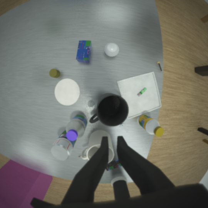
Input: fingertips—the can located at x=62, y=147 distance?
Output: Approx. 22.0cm.
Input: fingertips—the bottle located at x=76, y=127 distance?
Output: Approx. 18.6cm.
